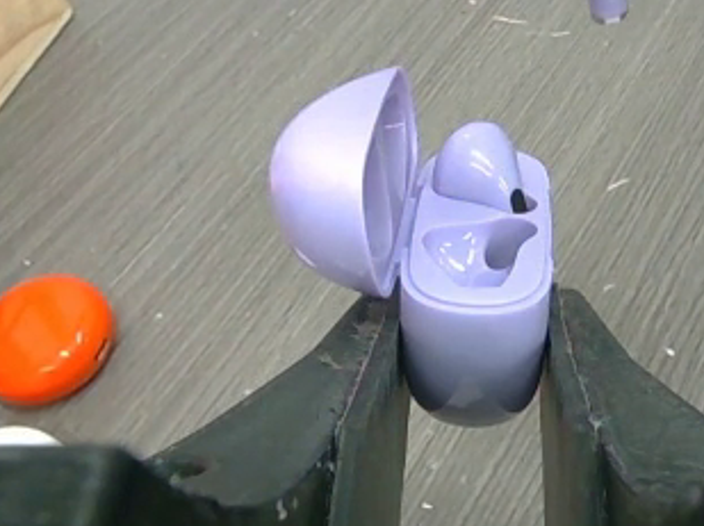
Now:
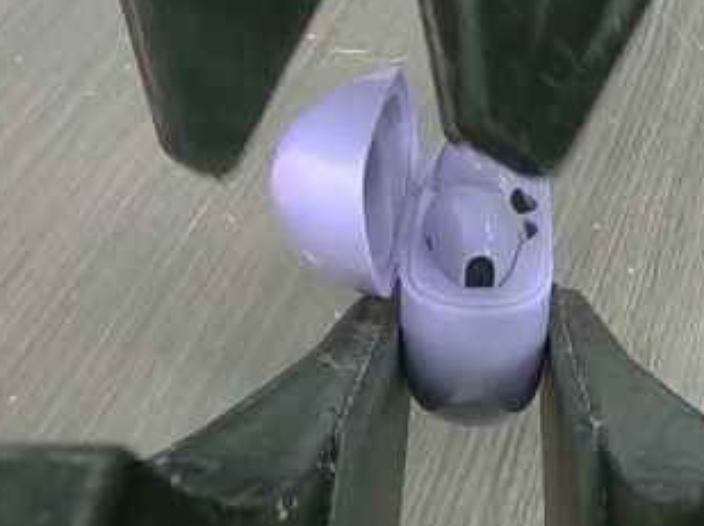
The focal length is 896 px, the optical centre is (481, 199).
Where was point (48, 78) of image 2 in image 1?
[217, 15]
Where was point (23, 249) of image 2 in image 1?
[181, 175]
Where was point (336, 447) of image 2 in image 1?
on the gripper
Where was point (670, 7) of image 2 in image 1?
out of view
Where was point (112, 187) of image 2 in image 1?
[268, 127]
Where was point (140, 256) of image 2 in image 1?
hidden
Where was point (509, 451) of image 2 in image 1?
hidden
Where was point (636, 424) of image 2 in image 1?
on the gripper
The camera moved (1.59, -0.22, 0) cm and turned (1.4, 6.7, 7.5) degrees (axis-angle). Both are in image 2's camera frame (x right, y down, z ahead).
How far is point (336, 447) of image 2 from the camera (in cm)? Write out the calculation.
Same point in image 1: it moves with the camera, so can't triangulate
Estimated depth ~ 8.0 cm
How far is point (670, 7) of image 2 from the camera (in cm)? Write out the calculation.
Same point in image 1: out of view, so can't triangulate
Estimated depth ~ 41.6 cm
